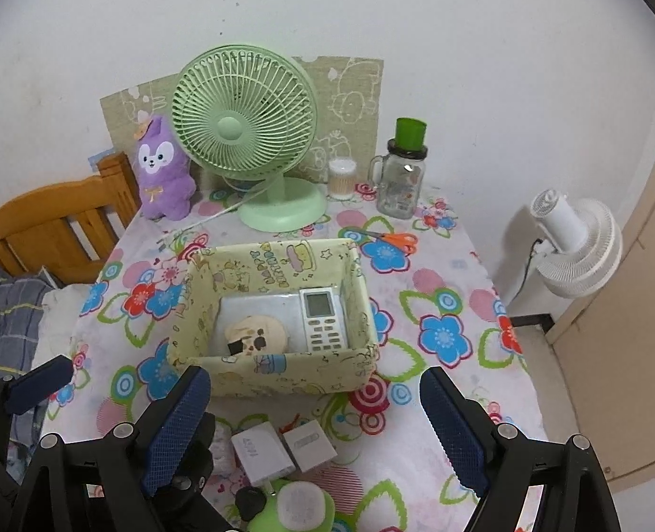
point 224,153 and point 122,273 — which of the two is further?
point 122,273

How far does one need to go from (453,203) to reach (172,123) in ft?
2.143

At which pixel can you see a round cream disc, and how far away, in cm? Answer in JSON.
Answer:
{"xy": [256, 335], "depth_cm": 34.0}

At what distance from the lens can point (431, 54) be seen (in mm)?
436

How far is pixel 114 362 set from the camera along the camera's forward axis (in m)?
0.314

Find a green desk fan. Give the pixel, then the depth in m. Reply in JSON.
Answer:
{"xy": [246, 132], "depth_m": 0.337}

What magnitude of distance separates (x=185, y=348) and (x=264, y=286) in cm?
14.3

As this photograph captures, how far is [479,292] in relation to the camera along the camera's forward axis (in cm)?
41.9

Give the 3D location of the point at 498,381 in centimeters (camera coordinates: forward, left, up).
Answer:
(31.2, -22.6, -14.5)

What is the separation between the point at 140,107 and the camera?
1.495ft

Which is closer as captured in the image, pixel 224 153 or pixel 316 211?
pixel 224 153

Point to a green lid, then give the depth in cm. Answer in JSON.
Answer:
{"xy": [411, 134], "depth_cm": 43.1}

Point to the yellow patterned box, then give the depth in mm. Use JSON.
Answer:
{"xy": [279, 374], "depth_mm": 246}

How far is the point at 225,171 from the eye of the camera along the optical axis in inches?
15.85

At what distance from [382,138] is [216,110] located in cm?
37.1

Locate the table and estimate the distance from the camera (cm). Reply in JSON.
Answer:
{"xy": [468, 270], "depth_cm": 45.3}

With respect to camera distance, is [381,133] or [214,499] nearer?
[214,499]

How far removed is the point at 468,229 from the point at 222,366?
74.8cm

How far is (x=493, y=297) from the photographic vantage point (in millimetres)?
413

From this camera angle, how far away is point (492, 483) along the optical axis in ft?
0.156

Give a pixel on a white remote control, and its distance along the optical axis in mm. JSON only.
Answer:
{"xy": [322, 320], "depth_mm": 347}

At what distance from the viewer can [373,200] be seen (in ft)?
1.923

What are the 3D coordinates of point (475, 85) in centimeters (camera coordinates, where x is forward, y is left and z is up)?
(47.5, -31.6, 39.0)
